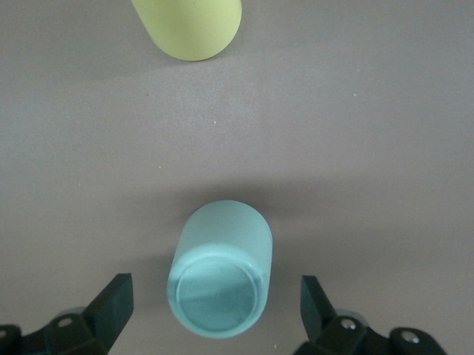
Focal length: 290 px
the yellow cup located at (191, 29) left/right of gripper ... left
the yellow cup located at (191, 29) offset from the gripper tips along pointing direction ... 3.1 centimeters
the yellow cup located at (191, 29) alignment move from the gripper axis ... 1.8 centimeters left; 15.0 centimeters up
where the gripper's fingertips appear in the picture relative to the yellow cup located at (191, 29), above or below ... below
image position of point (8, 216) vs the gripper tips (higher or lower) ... higher
